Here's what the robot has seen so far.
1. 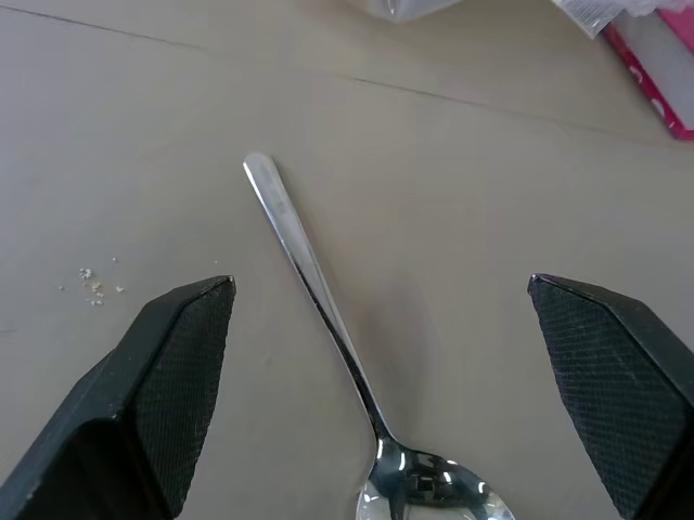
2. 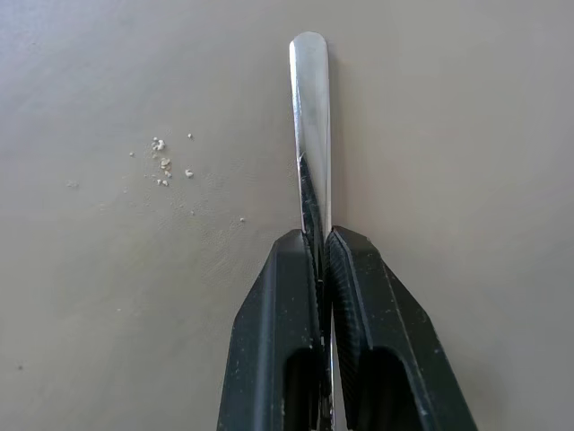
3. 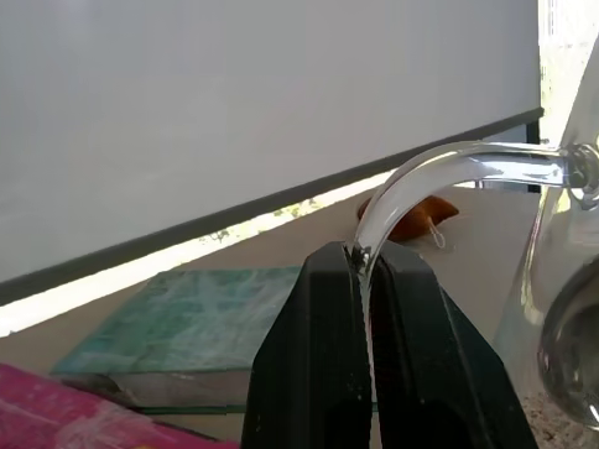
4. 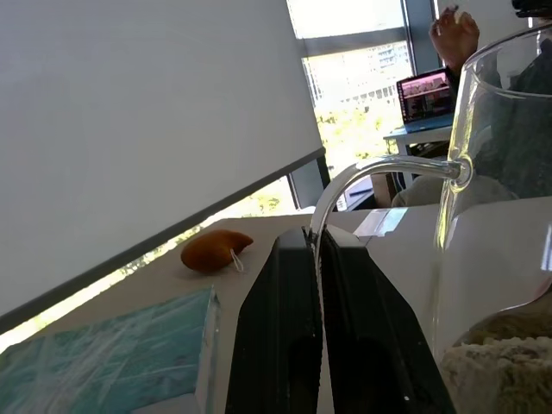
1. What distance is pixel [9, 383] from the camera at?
Looking through the camera, pixel [9, 383] is about 31.7 centimeters away.
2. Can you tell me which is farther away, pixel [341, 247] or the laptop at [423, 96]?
Of pixel [341, 247] and the laptop at [423, 96], the more distant from the viewpoint is the laptop at [423, 96].
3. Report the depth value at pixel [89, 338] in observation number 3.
From the look of it, pixel [89, 338] in observation number 3 is 35.8 centimeters from the camera.
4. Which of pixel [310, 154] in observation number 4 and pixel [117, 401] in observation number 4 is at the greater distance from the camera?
Measured from the camera, the farther of pixel [310, 154] in observation number 4 and pixel [117, 401] in observation number 4 is pixel [310, 154] in observation number 4.
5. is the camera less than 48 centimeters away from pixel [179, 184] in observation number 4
no
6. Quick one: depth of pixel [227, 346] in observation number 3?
Measured from the camera, pixel [227, 346] in observation number 3 is 32.1 centimeters away.
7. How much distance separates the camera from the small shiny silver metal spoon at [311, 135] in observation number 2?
In camera coordinates, the small shiny silver metal spoon at [311, 135] in observation number 2 has a depth of 10.3 centimeters.
